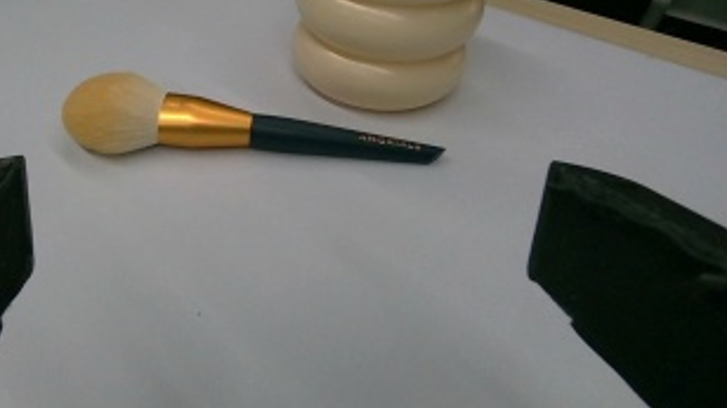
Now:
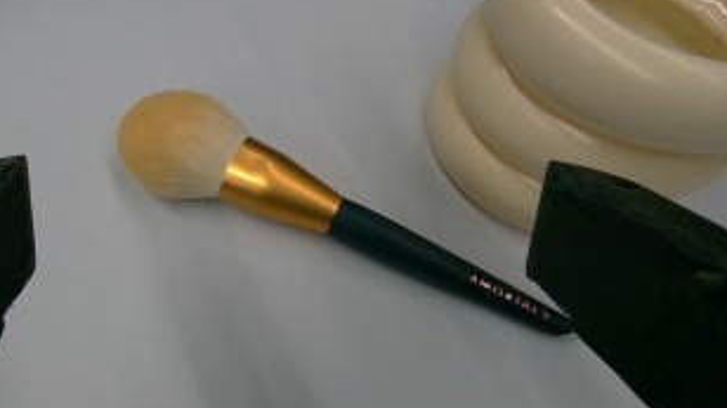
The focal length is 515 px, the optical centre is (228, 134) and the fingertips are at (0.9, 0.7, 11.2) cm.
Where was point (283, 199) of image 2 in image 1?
[208, 126]
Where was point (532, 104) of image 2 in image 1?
[360, 6]
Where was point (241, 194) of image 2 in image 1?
[176, 131]
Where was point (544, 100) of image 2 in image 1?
out of view
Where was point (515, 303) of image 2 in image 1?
[395, 145]
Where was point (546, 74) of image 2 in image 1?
out of view
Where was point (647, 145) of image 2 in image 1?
[432, 3]
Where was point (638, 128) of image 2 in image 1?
out of view
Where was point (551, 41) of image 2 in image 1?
out of view
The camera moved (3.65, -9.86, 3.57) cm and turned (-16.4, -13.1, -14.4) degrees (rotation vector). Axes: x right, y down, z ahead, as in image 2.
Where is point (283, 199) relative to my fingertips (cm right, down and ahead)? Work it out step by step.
Same point in image 1: (208, 126)
Lens distortion: small
With the camera's turn undone = (208, 126) rotated by (16.4, 13.1, 14.4) degrees = (351, -17)
Disparity in y = -17 - 199 = -216 px
Pixels from centre = -17 - 134 = -151 px
Depth = (focal length × move down - pixels from centre × move ahead) / disparity = (515 × (-9.86) - (-151) × 3.57) / (-216) = (-5077.9 - (-539.07)) / (-216) = -4538.83 / (-216) = 21.0 cm
Right of the camera = (x - centre x) × depth / focal length = (283 - 228) × 21.0 / 515 = 2.2 cm
Down from the camera = (y - centre y) × depth / focal length = (199 - 134) × 21.0 / 515 = 2.7 cm
Offset = (right, down, depth) - fingertips = (2.2, 2.7, 21.0) - (0.9, 0.7, 11.2) = (1.3, 2.0, 9.8) cm
Between the fingers? no
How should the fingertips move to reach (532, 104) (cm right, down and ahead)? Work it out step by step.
Same point in image 1: (360, 6)
Lens distortion: small
With the camera's turn undone = (360, 6) rotated by (16.4, 13.1, 14.4) degrees = (578, -126)
Disparity in y = -126 - 104 = -230 px
Pixels from centre = -126 - 134 = -260 px
Depth = (focal length × move down - pixels from centre × move ahead) / disparity = (515 × (-9.86) - (-260) × 3.57) / (-230) = (-5077.9 - (-928.2)) / (-230) = -4149.7 / (-230) = 18.0 cm
Right of the camera = (x - centre x) × depth / focal length = (532 - 228) × 18.0 / 515 = 10.6 cm
Down from the camera = (y - centre y) × depth / focal length = (104 - 134) × 18.0 / 515 = -1.0 cm
Offset = (right, down, depth) - fingertips = (10.6, -1.0, 18.0) - (0.9, 0.7, 11.2) = (9.7, -1.7, 6.8) cm
Between the fingers? no
